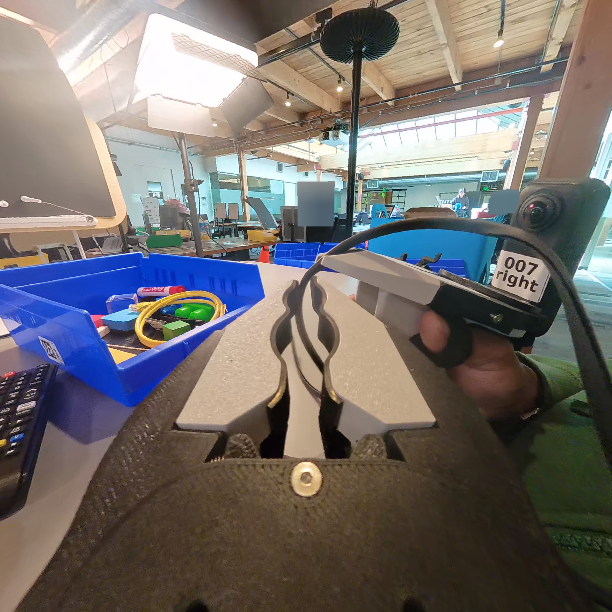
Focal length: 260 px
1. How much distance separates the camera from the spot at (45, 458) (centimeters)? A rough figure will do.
Close to 19 cm.
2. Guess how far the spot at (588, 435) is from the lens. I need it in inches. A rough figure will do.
The depth is 7 in.
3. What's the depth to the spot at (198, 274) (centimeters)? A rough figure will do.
Somewhere near 42 cm.
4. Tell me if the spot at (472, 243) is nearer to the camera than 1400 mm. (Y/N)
Y
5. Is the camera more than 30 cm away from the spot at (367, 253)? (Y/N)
N
